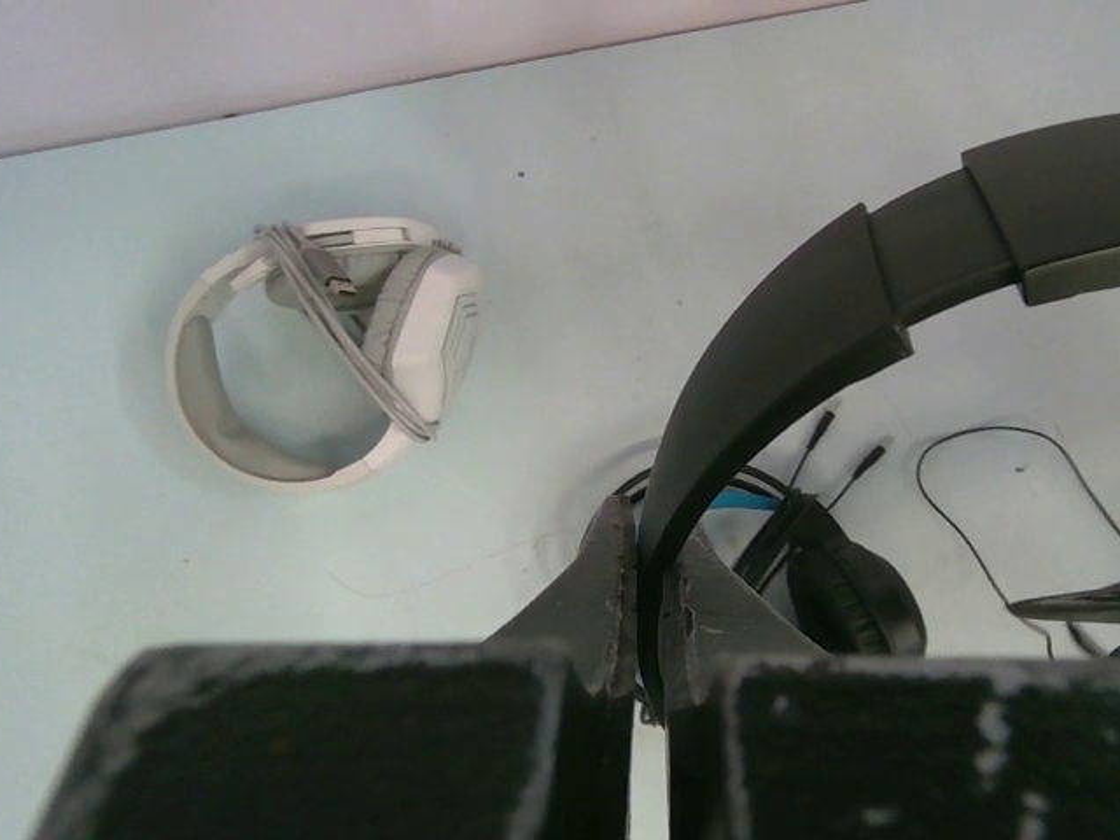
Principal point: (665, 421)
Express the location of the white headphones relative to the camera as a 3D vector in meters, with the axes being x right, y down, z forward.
(-0.168, -0.093, 0.466)
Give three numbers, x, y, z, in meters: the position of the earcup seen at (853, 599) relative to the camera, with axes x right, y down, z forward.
(0.111, 0.105, 0.446)
